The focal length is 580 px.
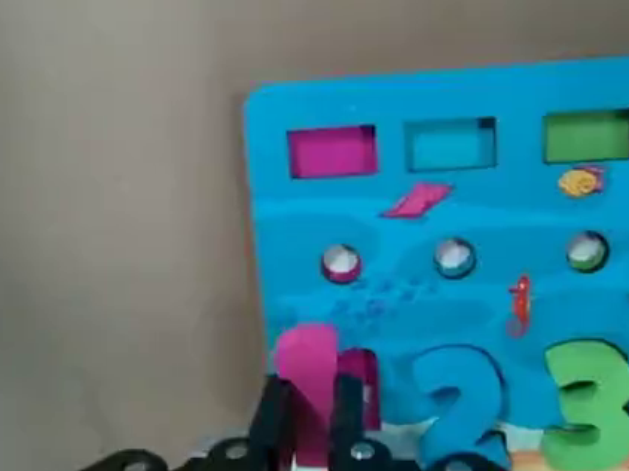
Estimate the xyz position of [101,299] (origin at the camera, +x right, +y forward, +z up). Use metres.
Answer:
(-0.070, 0.194, -0.021)

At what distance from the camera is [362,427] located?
0.401ft

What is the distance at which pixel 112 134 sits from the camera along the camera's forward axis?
18.0 centimetres

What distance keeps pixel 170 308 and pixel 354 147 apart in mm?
80

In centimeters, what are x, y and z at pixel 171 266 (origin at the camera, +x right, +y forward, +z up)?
(-4.6, 18.9, -1.0)

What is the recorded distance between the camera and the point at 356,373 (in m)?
0.182

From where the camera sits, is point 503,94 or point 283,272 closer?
point 503,94

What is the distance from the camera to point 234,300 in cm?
19.0

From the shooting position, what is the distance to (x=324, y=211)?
0.573 ft

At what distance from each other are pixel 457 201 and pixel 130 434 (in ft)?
0.450

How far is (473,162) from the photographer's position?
168mm

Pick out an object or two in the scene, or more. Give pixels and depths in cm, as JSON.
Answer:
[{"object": "board", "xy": [494, 196], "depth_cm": 16.8}]

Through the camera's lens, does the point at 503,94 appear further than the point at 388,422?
No

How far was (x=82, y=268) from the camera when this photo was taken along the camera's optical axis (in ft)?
0.632

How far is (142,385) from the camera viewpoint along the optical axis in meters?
0.200

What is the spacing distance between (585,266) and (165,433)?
15.0 centimetres

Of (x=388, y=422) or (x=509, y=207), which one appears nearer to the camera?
(x=509, y=207)

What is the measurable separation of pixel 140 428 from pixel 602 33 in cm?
19.5
